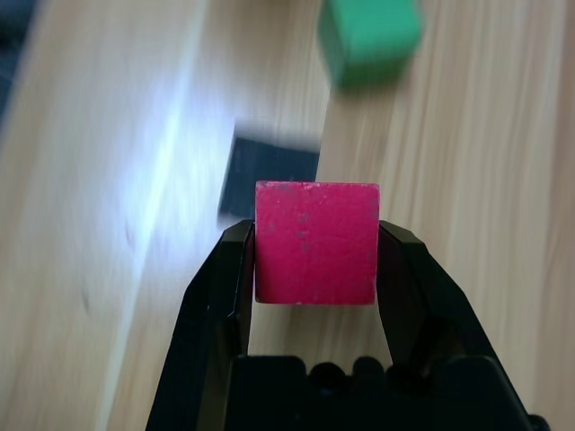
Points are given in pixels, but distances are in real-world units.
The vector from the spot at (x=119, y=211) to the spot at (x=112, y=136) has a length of 4.2 centimeters.
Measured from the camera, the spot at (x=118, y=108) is 19.6 centimeters away.
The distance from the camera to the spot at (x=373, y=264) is 11.8 centimeters.
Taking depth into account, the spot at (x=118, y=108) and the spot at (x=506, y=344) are 24.2 centimeters apart.
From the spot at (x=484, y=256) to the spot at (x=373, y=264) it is 10.6 centimeters.
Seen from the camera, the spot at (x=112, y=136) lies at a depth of 19.3 centimeters.
